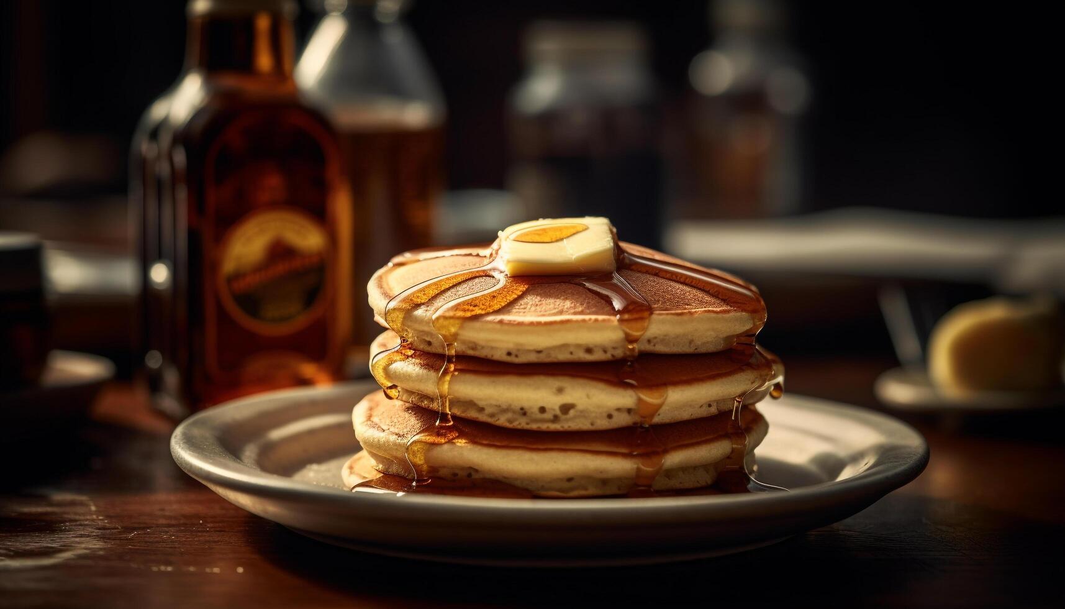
(1) How long is the middle pancake located at (582,388) please? No need to be exact.
Solution: 13 centimeters
(2) How long is the white ceramic plate located at (538,531) please? No need to be exact.
Solution: 20 centimeters
(3) How long is the pancake located at (549,450) please? No need to be exact.
Solution: 12 centimeters
(4) How long is the top pancake located at (566,314) please? No need to be exact.
Solution: 12 centimeters
(5) Estimate depth: the white ceramic plate located at (538,531). No need to be exact.
Solution: 44 centimeters
(6) How much is the distance from the glass bottle located at (148,239) to the white ceramic plate located at (538,531)? No need to be exact.
Solution: 36 centimeters
(7) The pancake located at (549,450) is how far from the camera? No need to be exact.
Solution: 50 centimeters
